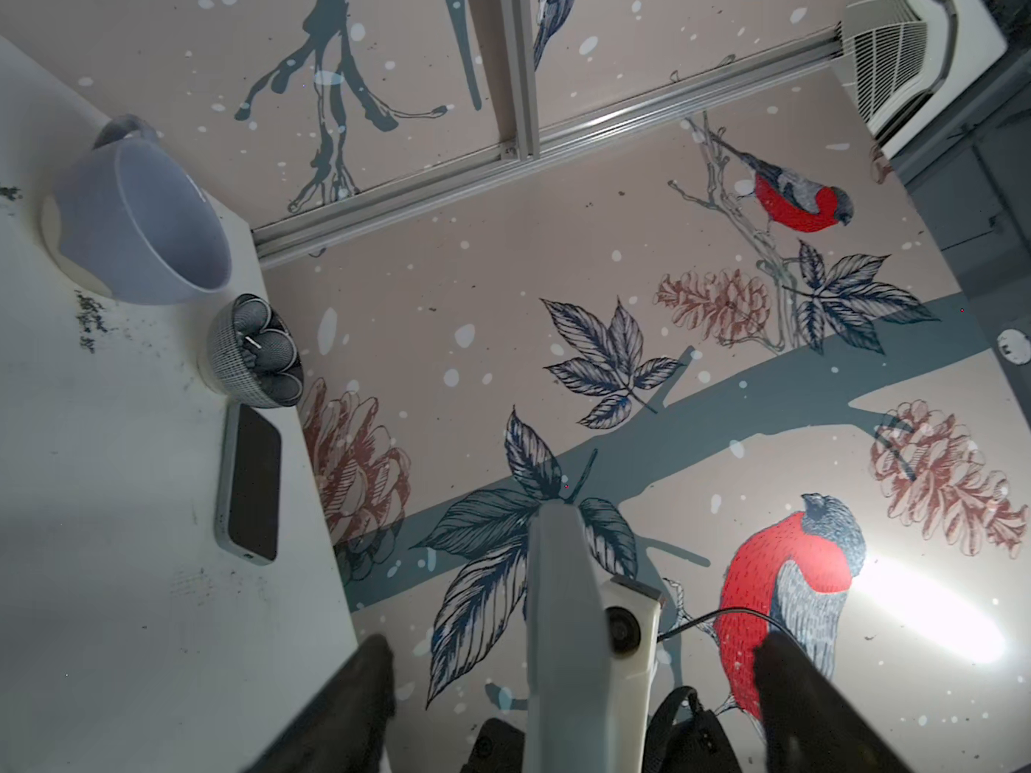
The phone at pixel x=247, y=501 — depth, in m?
Approx. 0.471m
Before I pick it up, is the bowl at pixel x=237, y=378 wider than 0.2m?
No
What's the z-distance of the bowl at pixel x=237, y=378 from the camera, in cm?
Approx. 46.3cm
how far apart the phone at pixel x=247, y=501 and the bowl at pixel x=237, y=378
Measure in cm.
Approx. 10.9cm
